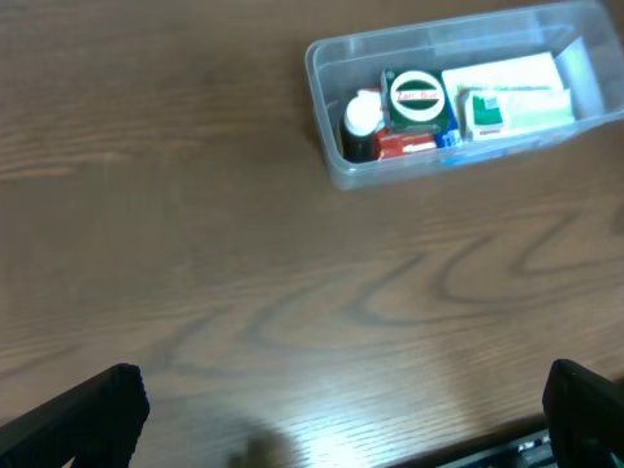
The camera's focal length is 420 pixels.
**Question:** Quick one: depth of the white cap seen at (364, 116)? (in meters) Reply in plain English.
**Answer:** The white cap seen at (364, 116) appears at a camera distance of 0.366 m.

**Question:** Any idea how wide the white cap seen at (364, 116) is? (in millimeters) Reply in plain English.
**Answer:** The span of the white cap seen at (364, 116) from edge to edge is 32 mm.

